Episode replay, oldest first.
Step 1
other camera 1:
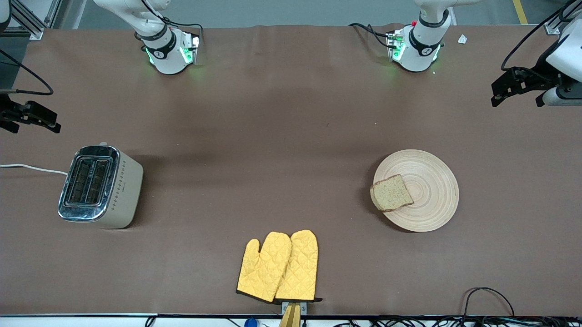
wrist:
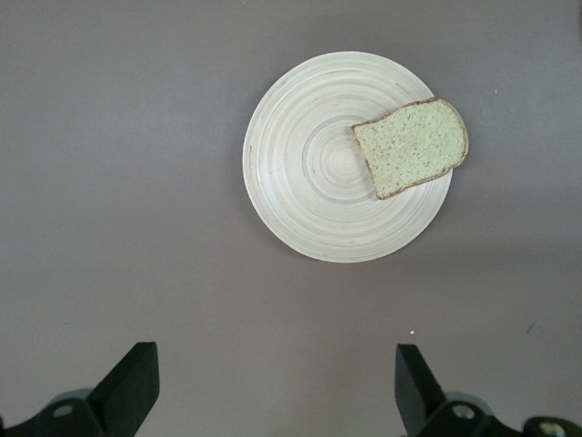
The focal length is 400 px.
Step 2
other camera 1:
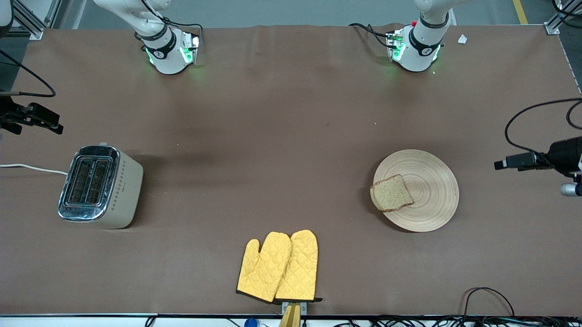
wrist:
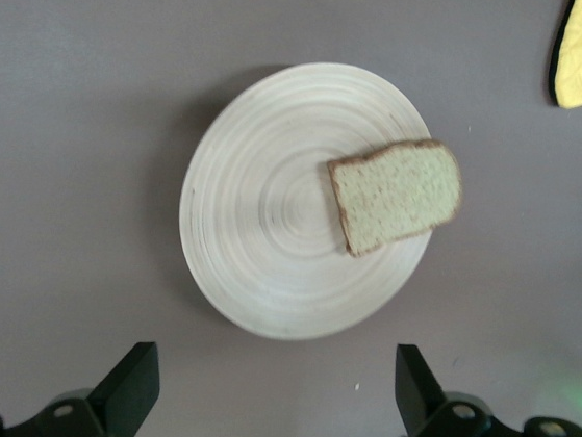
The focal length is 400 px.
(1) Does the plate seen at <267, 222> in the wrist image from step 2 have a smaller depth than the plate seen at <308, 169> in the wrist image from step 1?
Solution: Yep
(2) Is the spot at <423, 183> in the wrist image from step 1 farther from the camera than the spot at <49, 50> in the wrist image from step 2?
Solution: Yep
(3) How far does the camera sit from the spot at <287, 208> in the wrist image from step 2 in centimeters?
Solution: 45.2 centimeters
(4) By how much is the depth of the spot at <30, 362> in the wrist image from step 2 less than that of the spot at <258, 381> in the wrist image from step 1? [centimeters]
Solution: 27.7 centimeters
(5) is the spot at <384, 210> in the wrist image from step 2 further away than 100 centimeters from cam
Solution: Nope
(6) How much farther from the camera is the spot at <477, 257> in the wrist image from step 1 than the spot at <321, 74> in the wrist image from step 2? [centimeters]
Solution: 23.8 centimeters
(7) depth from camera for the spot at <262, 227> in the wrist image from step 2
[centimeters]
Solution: 44.5 centimeters
